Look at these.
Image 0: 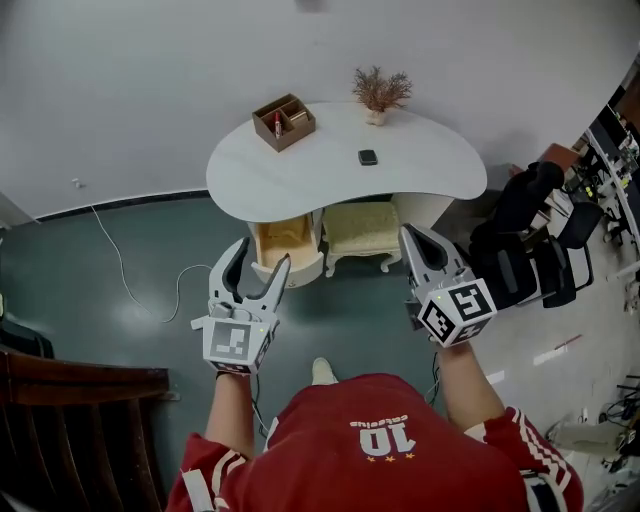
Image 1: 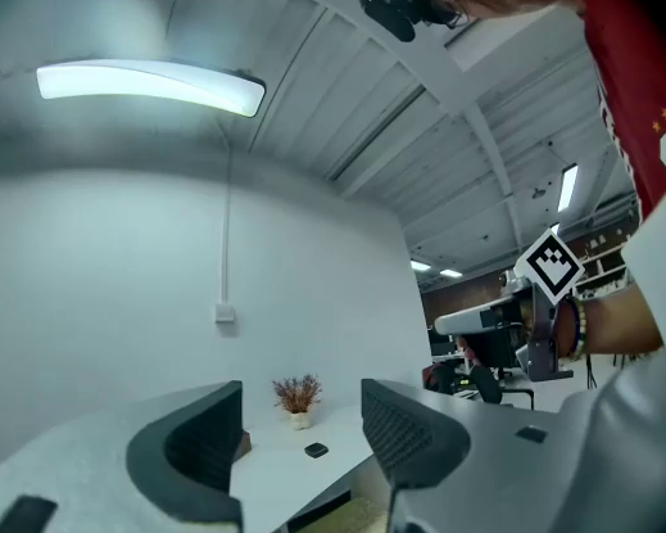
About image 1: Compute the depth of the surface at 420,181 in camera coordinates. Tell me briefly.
7 ft, roughly.
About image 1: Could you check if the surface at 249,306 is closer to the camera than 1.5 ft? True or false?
False
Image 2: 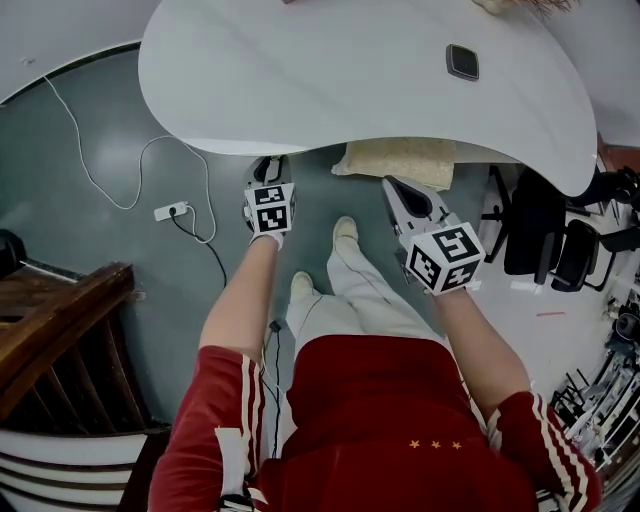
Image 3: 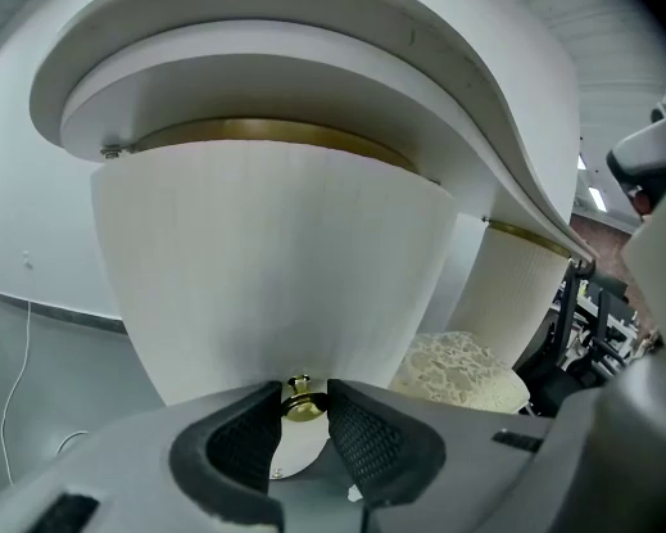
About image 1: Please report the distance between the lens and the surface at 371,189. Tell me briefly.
Somewhere near 7 ft.
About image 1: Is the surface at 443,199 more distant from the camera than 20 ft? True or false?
False
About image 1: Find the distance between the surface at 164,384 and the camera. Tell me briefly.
The camera is 2 ft from the surface at 164,384.
